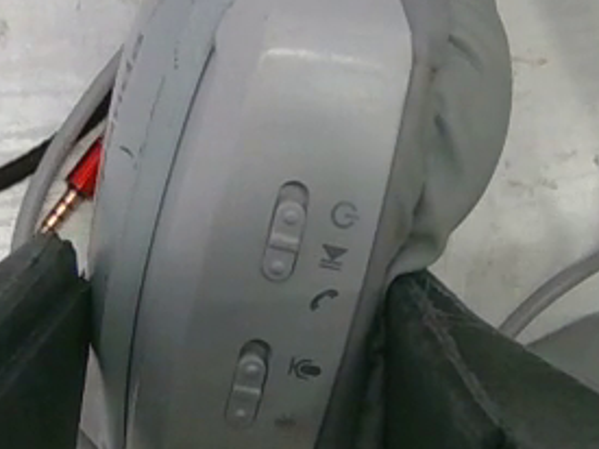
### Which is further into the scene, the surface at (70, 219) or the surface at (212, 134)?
The surface at (70, 219).

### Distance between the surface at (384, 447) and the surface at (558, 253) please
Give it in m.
0.122 meters.

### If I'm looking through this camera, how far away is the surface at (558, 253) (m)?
0.232 meters.

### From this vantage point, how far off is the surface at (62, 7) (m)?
0.203 meters.

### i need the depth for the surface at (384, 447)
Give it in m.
0.124 meters.

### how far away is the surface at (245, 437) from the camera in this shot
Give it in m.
0.125 meters.

